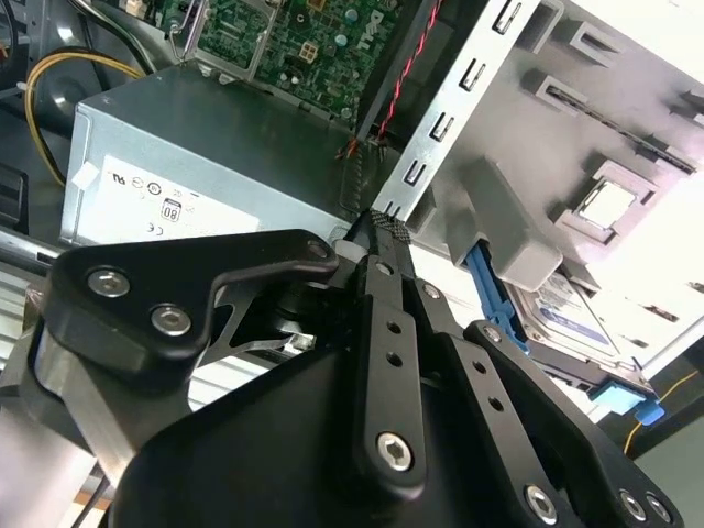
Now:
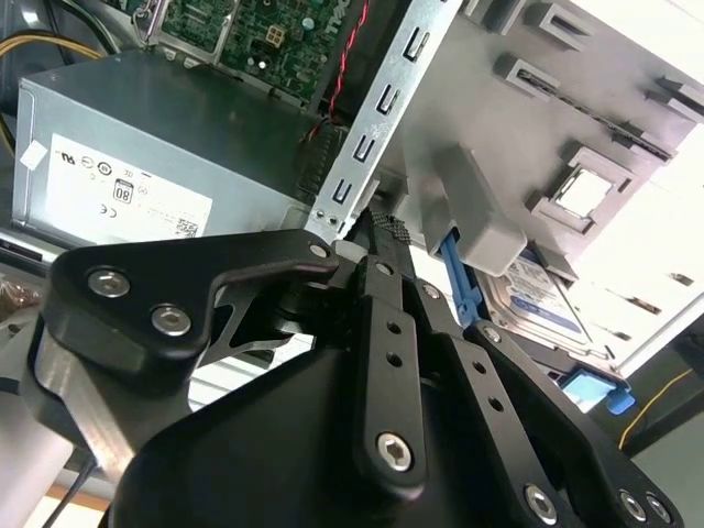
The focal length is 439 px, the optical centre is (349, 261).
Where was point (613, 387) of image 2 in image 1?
[642, 399]
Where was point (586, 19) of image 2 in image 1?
[615, 36]
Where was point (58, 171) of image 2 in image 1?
[109, 190]
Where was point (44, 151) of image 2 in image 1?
[96, 172]
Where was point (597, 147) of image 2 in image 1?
[622, 160]
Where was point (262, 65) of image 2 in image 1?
[294, 80]
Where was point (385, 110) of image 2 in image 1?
[438, 137]
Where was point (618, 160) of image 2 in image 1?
[642, 172]
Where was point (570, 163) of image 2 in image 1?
[594, 176]
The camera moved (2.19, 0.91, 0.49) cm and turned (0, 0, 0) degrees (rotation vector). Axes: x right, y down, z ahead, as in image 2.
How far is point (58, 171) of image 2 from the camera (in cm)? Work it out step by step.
Match in image 1: (109, 190)
Lens distortion: small
Corrected for the turn = (109, 190) rotated by (0, 0, 0) degrees = (109, 190)
Disparity in x = 109 - 58 = 51 px
Pixels from centre = 109 - 349 = -240 px
Depth = (focal length · move right - pixels from centre · move ahead) / disparity = (439 · 2.19 - (-240) · 0.49) / 51 = (961.41 - (-117.6)) / 51 = 1079.01 / 51 = 21.2 cm
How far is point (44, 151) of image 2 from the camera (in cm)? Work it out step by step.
Match in image 1: (96, 172)
Lens distortion: small
Corrected for the turn = (96, 172) rotated by (0, 0, 0) degrees = (96, 172)
Disparity in x = 96 - 44 = 52 px
Pixels from centre = 96 - 349 = -253 px
Depth = (focal length · move right - pixels from centre · move ahead) / disparity = (439 · 2.19 - (-253) · 0.49) / 52 = (961.41 - (-123.97)) / 52 = 1085.38 / 52 = 20.9 cm
